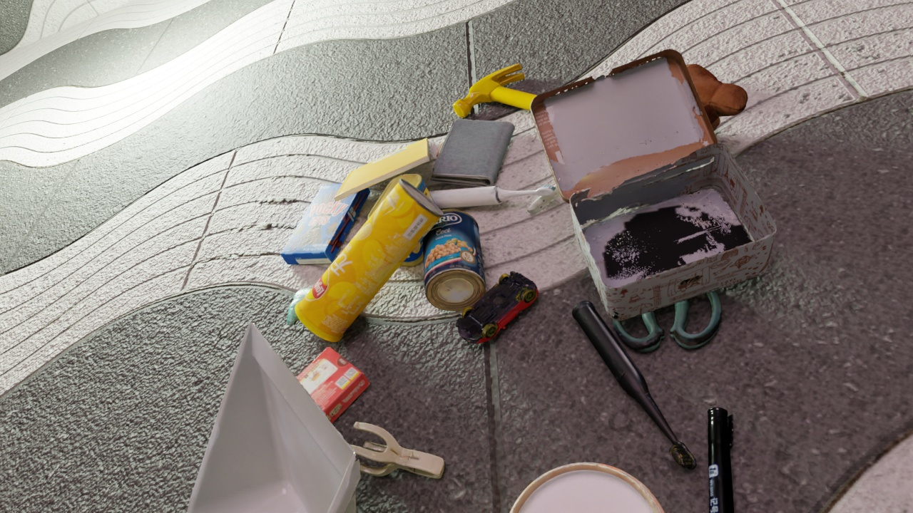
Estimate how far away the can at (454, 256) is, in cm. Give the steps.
Edge pixels: (446, 211), (458, 313)
Actual span across the view ≈ 12.8 cm
Apparent span = √((458 − 446)² + (313 − 211)²) = 103 px
Focal length ≈ 650 px
Depth = focal length × actual span / apparent span = 650 × 12.8 / 103 = 80.8 cm
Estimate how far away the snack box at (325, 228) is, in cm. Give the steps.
Edge pixels: (339, 184), (291, 264)
Actual span across the view ≈ 14.5 cm
Apparent span = √((339 − 291)² + (264 − 184)²) = 93 px
Depth = focal length × actual span / apparent span = 650 × 14.5 / 93 = 101.3 cm
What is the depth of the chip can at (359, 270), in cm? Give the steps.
Edge pixels: (422, 192), (310, 330)
Actual span across the view ≈ 22.1 cm
Apparent span = √((422 − 310)² + (330 − 192)²) = 178 px
Depth = focal length × actual span / apparent span = 650 × 22.1 / 178 = 80.7 cm
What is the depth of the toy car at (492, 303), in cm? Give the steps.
Edge pixels: (465, 340), (528, 279)
Actual span across the view ≈ 10.3 cm
Apparent span = √((528 − 465)² + (340 − 279)²) = 88 px
Depth = focal length × actual span / apparent span = 650 × 10.3 / 88 = 76.1 cm
